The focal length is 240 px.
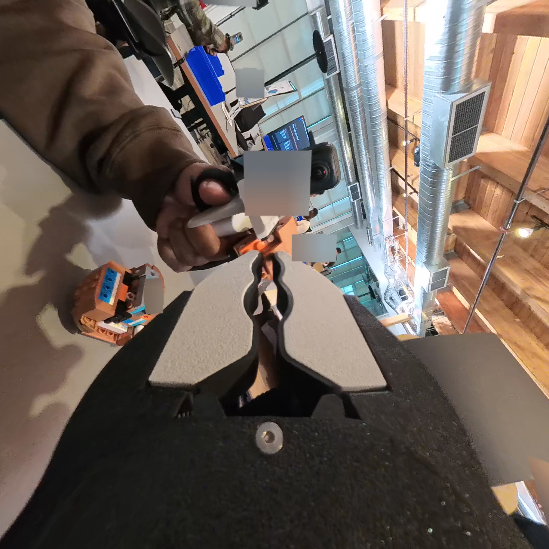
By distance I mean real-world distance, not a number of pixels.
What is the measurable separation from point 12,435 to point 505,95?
414.1cm

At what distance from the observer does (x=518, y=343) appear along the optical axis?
12.233ft

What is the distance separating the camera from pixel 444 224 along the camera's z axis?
347.4cm

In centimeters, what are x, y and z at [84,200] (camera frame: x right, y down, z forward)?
(-20.2, -7.9, 24.9)

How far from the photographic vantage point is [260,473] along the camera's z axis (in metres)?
0.046

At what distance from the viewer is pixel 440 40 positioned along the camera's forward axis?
79.06 inches

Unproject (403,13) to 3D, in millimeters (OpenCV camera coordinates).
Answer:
(1571, -3187, 2923)

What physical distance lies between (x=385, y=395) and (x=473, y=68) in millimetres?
3211

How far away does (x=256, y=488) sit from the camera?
0.144ft

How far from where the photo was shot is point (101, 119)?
225mm

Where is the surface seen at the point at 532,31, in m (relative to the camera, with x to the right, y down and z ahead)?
(1.912, -1.810, 1.804)

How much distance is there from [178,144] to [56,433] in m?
0.260

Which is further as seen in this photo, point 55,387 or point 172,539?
point 55,387

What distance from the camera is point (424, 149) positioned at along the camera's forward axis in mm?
2825

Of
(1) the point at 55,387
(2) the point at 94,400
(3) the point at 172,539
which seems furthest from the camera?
(1) the point at 55,387

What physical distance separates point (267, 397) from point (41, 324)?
291 millimetres

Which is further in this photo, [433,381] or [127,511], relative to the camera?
[433,381]

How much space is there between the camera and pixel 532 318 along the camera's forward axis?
361.3 centimetres

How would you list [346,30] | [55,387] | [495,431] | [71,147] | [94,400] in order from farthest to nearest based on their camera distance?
[346,30] > [495,431] > [71,147] > [55,387] > [94,400]

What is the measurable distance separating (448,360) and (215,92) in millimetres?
1833

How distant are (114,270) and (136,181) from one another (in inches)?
3.73

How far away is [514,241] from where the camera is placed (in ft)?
10.921
